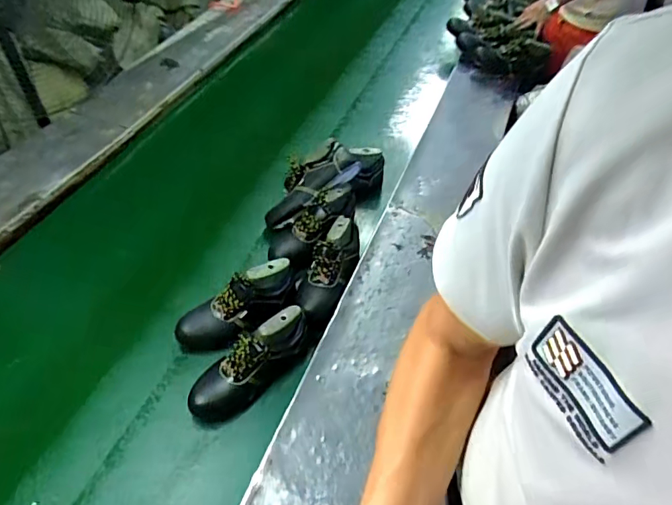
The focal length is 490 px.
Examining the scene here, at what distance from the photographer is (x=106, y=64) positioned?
96.32 inches

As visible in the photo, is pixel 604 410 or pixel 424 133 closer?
pixel 604 410

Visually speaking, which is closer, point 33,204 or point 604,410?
point 604,410

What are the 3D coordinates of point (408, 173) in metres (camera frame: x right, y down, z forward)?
(0.199, -0.216, 1.336)

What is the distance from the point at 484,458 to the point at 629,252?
0.25 meters

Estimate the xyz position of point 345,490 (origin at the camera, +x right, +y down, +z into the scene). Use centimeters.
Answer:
(1.5, 38.3, 79.0)

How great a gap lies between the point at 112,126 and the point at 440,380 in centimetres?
138.2

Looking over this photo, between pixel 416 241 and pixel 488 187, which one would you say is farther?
pixel 416 241

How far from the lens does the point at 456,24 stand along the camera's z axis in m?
1.80

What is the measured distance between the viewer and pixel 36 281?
1.11 m

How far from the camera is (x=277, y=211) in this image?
117.7cm

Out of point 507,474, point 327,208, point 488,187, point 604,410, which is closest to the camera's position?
point 604,410

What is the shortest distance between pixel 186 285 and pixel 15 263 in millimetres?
368

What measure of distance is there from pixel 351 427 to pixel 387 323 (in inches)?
9.28

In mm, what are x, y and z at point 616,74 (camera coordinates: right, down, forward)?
(123, -78, 216)

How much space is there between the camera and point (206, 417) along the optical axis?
0.90 m

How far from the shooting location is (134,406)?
3.006 ft

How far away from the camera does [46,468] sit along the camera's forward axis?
829 millimetres

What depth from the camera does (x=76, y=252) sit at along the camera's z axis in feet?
3.65

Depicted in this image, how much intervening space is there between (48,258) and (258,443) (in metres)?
0.65

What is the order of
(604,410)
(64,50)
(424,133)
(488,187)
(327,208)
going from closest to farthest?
(604,410), (488,187), (327,208), (424,133), (64,50)

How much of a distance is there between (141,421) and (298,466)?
1.038ft

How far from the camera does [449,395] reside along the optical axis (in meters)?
0.45
